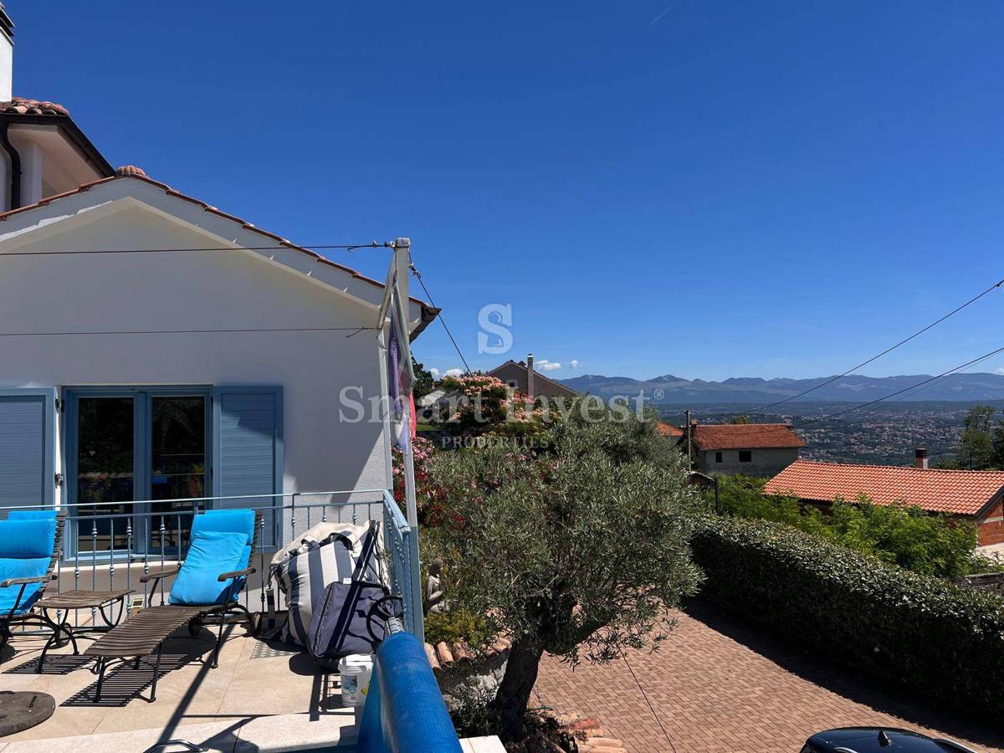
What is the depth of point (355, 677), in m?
3.875
